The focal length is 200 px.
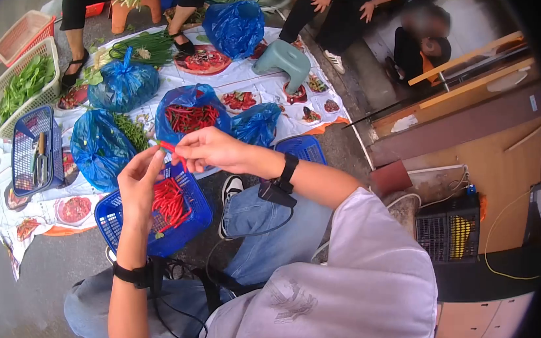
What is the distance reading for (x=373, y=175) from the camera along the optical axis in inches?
58.78

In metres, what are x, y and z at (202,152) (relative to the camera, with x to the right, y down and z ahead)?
(-0.120, -0.030, 0.343)

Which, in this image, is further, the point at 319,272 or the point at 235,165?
the point at 235,165

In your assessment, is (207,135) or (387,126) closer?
(207,135)

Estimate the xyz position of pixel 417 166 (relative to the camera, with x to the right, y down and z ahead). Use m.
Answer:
(1.167, -0.034, 1.275)

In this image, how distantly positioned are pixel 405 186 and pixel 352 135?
24.99 inches

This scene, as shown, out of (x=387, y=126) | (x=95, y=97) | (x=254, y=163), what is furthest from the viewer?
(x=387, y=126)

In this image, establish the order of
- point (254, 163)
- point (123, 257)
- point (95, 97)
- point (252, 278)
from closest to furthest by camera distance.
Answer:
1. point (123, 257)
2. point (254, 163)
3. point (252, 278)
4. point (95, 97)

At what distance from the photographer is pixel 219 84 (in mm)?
941

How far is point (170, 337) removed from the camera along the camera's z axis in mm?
263

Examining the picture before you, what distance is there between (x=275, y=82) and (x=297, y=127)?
0.320m

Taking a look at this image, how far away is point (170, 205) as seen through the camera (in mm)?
633

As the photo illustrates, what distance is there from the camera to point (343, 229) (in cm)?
31.5

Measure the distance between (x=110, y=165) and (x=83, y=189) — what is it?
21.2cm

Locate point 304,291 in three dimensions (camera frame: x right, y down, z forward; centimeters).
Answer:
(5.3, 17.6, 25.2)

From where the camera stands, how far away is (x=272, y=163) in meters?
0.357

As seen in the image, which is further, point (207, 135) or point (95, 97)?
point (95, 97)

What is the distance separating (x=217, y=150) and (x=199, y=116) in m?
0.510

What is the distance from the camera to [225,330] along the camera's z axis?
0.785ft

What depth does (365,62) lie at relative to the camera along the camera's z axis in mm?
1411

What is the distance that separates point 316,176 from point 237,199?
400 mm

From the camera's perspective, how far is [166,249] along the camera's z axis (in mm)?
506

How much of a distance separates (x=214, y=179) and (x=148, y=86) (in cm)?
50.3
